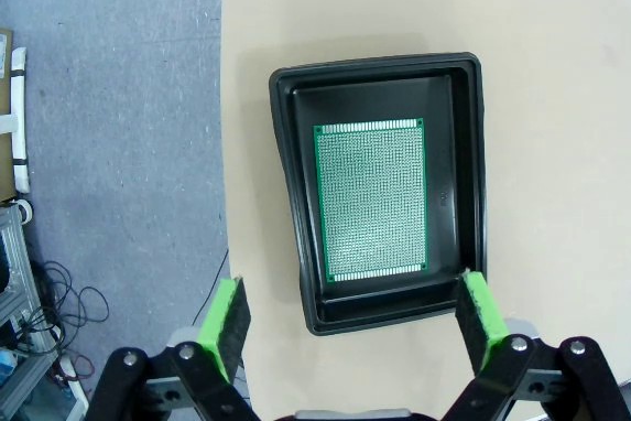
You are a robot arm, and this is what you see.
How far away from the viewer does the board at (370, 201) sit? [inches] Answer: Maybe 11.3 inches.
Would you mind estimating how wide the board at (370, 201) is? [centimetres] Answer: Best guess: 7.8 centimetres.
